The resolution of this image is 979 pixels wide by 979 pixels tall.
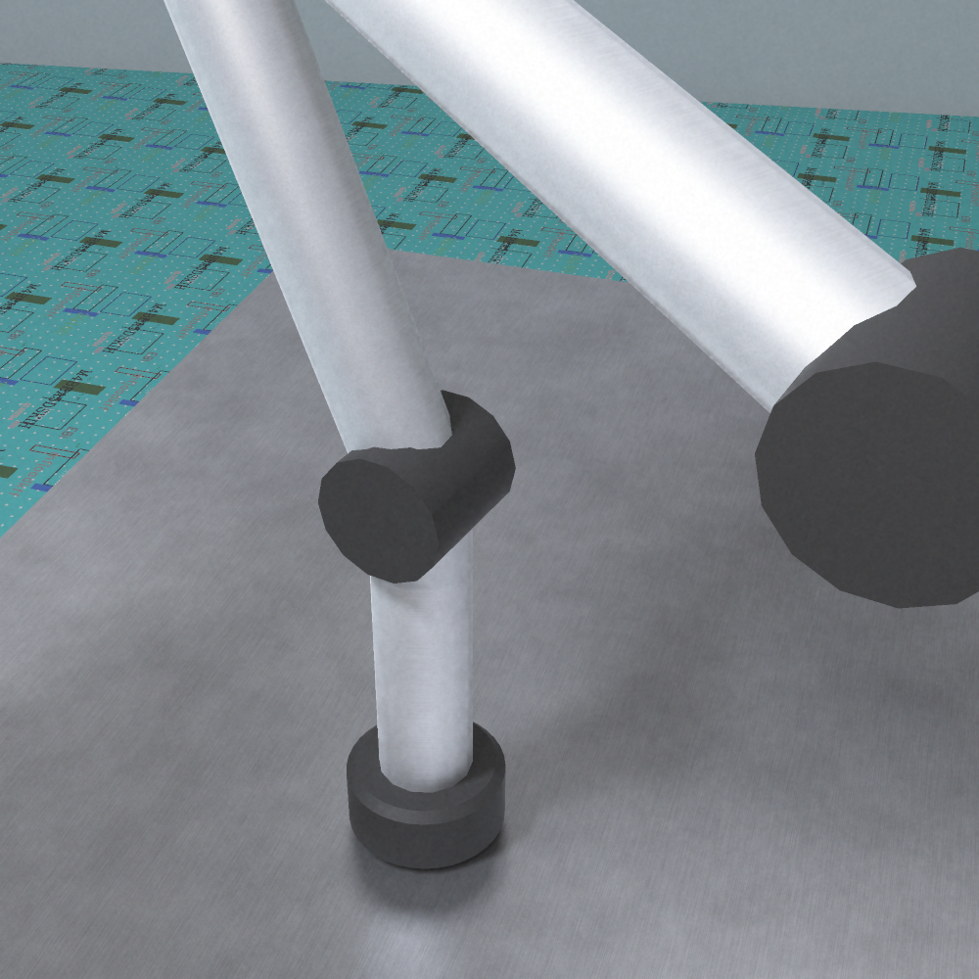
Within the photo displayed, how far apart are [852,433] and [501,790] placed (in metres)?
0.399

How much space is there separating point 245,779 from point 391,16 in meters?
0.416

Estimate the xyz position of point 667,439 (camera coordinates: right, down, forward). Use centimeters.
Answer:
(11.3, -3.2, 94.2)

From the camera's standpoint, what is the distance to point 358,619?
0.789m

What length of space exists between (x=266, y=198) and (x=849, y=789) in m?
0.384

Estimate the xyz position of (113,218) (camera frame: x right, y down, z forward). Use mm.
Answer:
(-800, -575, 3141)

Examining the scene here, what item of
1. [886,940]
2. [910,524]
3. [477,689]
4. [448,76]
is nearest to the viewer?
[910,524]

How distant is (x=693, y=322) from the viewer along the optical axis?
32.2cm

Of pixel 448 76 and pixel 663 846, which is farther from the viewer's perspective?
pixel 663 846

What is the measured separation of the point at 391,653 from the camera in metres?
0.597

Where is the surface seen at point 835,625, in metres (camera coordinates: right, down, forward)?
(0.184, 0.072, 0.786)

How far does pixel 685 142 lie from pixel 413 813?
0.377 metres

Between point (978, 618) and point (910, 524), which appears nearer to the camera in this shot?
point (910, 524)

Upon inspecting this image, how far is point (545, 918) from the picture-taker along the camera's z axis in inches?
24.49

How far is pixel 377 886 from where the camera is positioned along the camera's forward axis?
63.6 centimetres

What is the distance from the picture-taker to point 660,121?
12.91 inches

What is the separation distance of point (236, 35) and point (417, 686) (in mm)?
262

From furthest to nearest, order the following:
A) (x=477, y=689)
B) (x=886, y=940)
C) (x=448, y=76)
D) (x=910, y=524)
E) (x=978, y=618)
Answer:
(x=978, y=618), (x=477, y=689), (x=886, y=940), (x=448, y=76), (x=910, y=524)

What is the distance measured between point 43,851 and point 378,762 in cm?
15.3

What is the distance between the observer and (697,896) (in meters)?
0.633

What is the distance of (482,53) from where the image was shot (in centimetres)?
35.2

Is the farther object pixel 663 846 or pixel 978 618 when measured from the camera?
pixel 978 618

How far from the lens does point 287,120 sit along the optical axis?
50.0cm
